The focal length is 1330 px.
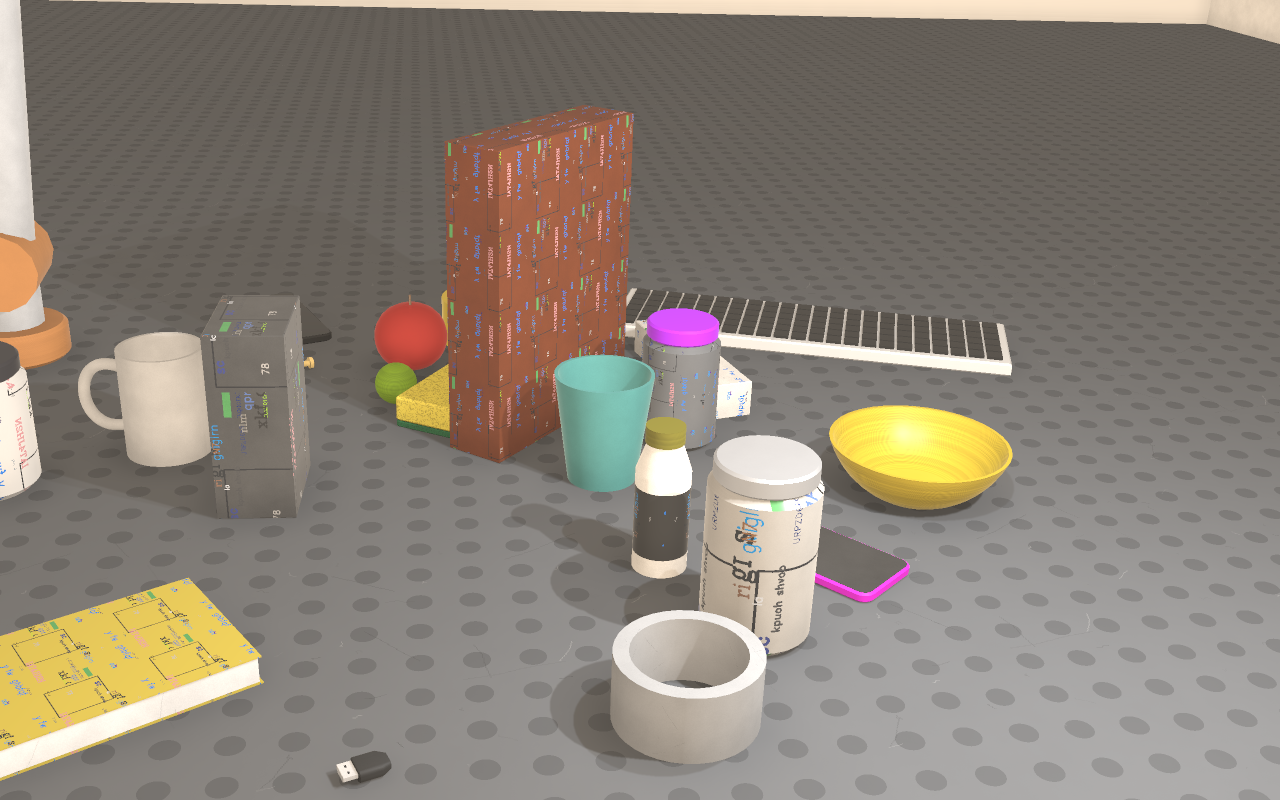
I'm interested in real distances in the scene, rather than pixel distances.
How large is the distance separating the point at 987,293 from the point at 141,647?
1.141 meters

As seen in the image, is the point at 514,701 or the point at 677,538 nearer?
the point at 514,701

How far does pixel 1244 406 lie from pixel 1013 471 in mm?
329

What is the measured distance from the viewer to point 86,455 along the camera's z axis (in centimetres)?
115.7

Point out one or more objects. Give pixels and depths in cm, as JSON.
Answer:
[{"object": "bottle", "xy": [662, 501], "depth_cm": 98.1}, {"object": "mug", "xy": [156, 398], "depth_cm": 111.8}]

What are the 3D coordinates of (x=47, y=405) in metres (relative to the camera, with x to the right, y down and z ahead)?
(-0.555, 0.005, 1.249)

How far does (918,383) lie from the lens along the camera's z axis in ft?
4.543

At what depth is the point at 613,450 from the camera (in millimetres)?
1113

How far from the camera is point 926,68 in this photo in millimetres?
3234

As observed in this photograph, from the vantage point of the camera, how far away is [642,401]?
1105mm

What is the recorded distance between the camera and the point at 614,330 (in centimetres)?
129.1

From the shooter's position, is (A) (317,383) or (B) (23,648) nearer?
(B) (23,648)

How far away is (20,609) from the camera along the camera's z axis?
93.5 centimetres

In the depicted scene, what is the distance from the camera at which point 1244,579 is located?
3.416 ft

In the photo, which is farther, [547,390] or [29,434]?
[547,390]

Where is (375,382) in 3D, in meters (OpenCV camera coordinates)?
(-0.252, -0.017, 1.272)

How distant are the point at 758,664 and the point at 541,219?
1.550 feet

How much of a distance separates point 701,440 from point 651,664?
14.25 inches
